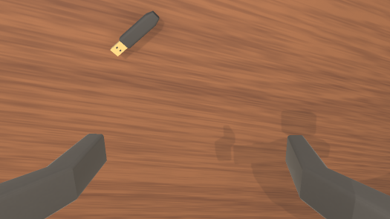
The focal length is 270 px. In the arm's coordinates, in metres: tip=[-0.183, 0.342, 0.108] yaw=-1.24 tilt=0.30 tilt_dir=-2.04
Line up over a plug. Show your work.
Plug: pixel (135, 33)
Where the gripper would land: (176, 24)
Error right in the picture ≈ -0.034 m
Error up in the picture ≈ -0.003 m
Picture right, in the arm's axes = (cos(yaw), sin(yaw)) = (cos(-1.24), sin(-1.24)) = (0.325, -0.946)
Picture up, in the arm's axes = (-sin(yaw), cos(yaw)) = (0.946, 0.325)
Move = error right * picture right + error up * picture up = -0.034 * (0.325, -0.946) + (-0.003) * (0.946, 0.325) = (-0.014, 0.031) m
Goal = tip + move = (-0.183, 0.342) + (-0.014, 0.031) = (-0.197, 0.373) m
Distance to move = sqrt((-0.014)^2 + 0.031^2) = 0.034 m
Already lined up (within 0.02 m)? 0.034 >= 0.02, so no
